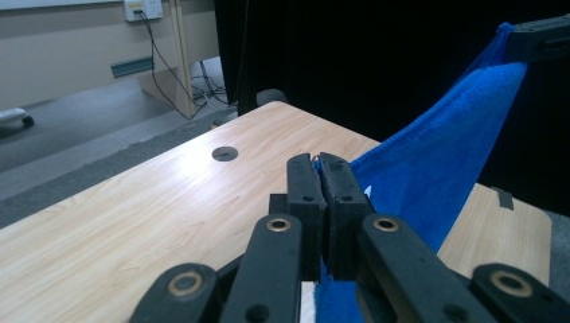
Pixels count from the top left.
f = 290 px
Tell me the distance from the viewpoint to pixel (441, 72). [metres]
1.04
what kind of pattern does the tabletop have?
It has a light wood-grain pattern.
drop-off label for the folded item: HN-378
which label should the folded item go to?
HN-378
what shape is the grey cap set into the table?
It is round, like a flat disc.
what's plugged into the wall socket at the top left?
a dark cable
